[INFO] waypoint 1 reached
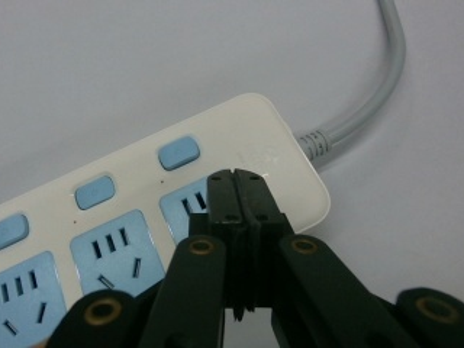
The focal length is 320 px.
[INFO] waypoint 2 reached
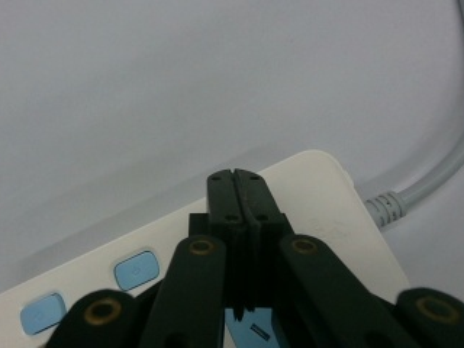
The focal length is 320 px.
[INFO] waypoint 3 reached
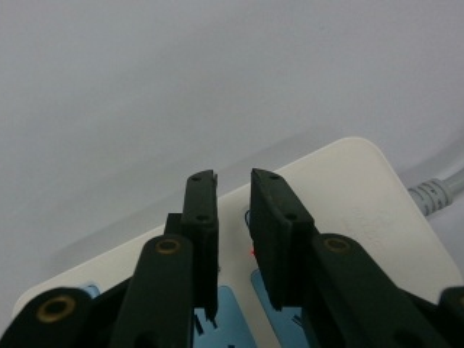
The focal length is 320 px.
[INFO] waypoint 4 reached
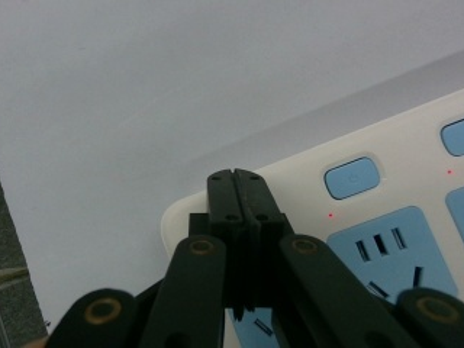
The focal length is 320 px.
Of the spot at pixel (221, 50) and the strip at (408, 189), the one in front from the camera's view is the strip at (408, 189).
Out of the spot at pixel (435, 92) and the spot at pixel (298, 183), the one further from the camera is the spot at pixel (435, 92).
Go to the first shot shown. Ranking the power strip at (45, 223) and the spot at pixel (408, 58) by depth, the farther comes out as the spot at pixel (408, 58).
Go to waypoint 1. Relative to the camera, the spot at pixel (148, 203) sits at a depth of 135 mm.
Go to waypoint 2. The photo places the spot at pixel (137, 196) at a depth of 161 mm.
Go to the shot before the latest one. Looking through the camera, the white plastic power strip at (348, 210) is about 121 mm away.
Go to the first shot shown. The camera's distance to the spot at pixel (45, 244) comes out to 130 mm.
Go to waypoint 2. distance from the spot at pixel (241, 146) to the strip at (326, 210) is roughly 58 mm
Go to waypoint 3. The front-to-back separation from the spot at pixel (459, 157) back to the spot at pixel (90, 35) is 36 mm.
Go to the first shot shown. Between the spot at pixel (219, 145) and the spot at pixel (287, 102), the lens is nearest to the spot at pixel (219, 145).
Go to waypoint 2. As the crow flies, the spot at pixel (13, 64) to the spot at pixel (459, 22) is 254 mm.
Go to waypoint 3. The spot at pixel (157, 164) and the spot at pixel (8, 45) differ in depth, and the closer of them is the spot at pixel (157, 164).
